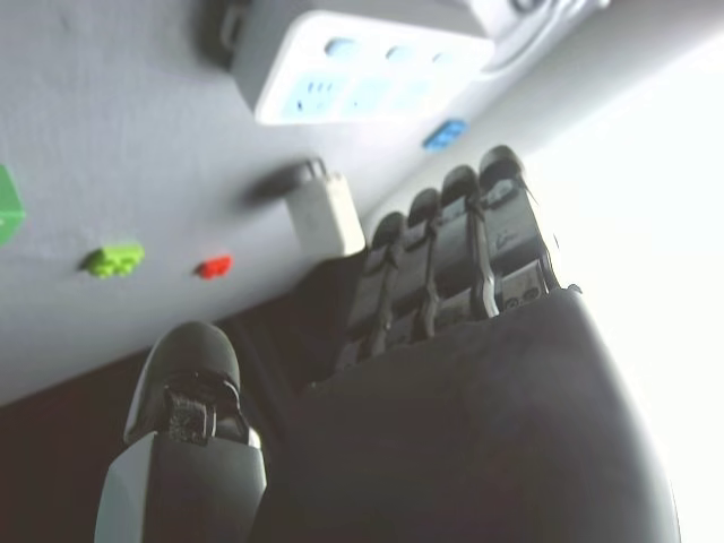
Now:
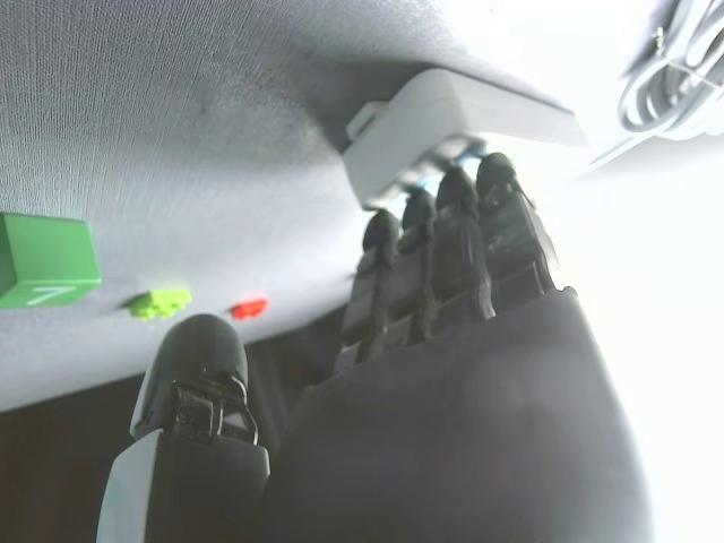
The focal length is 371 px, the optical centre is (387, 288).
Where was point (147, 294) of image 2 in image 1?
[99, 251]
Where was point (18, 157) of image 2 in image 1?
out of view
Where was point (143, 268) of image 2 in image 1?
[82, 219]
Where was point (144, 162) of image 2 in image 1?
[34, 92]
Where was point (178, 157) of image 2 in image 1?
[64, 85]
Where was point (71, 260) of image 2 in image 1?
out of view
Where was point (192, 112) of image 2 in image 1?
[59, 33]
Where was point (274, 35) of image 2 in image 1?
out of view
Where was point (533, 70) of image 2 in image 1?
out of view
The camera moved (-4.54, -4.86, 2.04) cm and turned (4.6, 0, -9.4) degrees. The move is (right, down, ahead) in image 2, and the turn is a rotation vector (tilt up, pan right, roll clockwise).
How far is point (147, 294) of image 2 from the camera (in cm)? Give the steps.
Same point in image 1: (99, 251)
Lens distortion: small
With the camera's turn undone = (99, 251) rotated by (-4.6, 0, 9.4) degrees = (109, 235)
Shift in y = 235 - 294 = -59 px
Pixels from centre = 235 - 288 = -53 px
Depth = (focal length · move down - pixels from centre · move ahead) / shift = (371 · (-4.86) - (-53) · 2.04) / (-59) = (-1803.06 - (-108.12)) / (-59) = -1694.94 / (-59) = 28.7 cm
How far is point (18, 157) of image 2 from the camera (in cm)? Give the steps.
Same point in image 1: out of view, so can't triangulate
Depth by eye ≈ 11.9 cm
